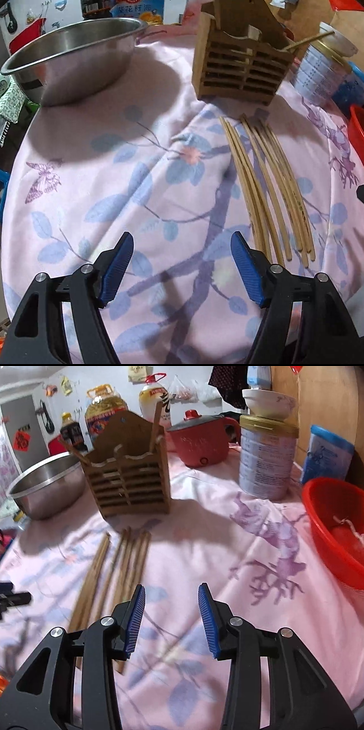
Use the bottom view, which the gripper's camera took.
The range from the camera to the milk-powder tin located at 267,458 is 27.2 centimeters.
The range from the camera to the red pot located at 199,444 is 38.1 centimeters.
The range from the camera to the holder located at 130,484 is 27.0 centimeters.
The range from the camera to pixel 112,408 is 40.6 centimeters.
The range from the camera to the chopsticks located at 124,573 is 23.4 centimeters.
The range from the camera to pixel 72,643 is 6.2 centimeters.
